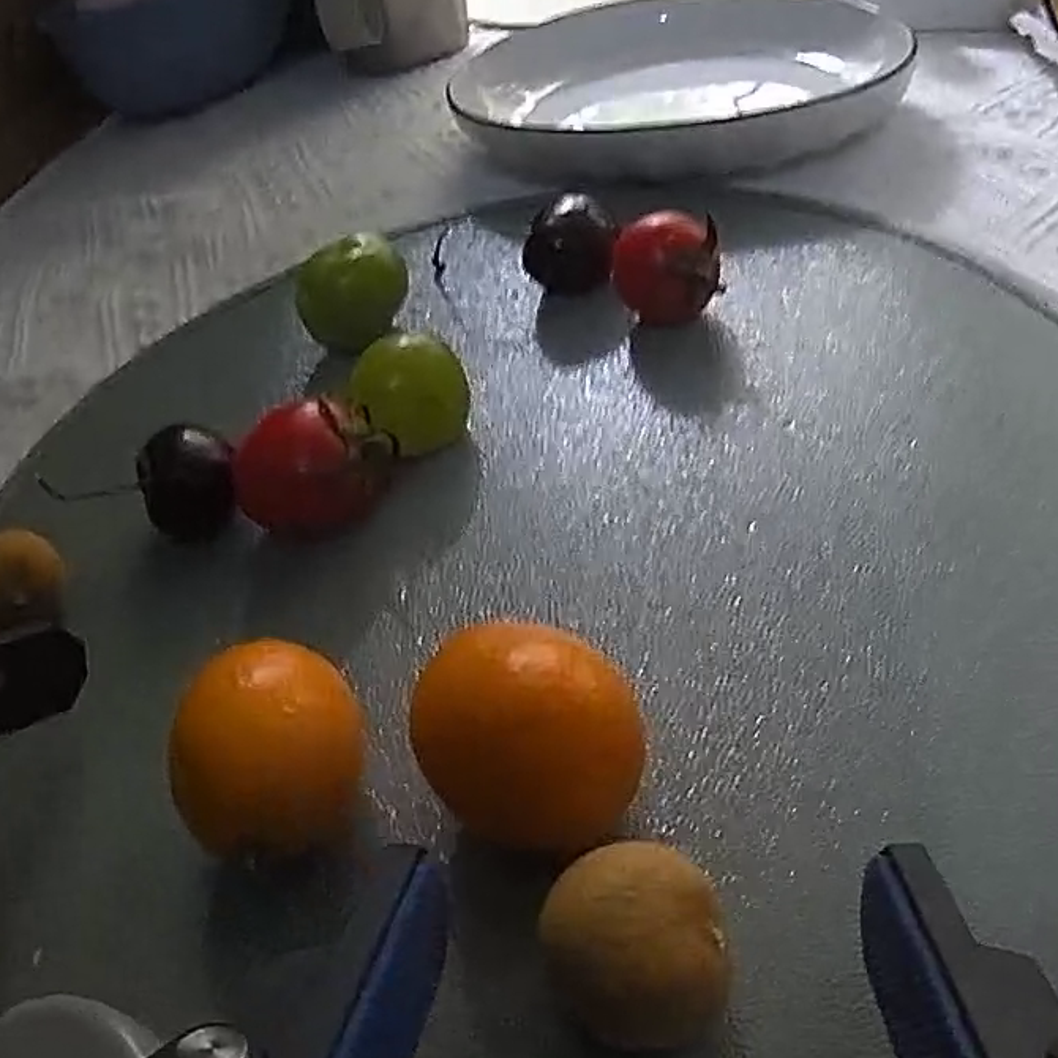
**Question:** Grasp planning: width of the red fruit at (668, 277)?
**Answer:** Just about 2.6 cm.

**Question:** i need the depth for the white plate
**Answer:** I'd estimate 35.8 cm.

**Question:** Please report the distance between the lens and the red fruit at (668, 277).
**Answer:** Depth: 22.5 cm.

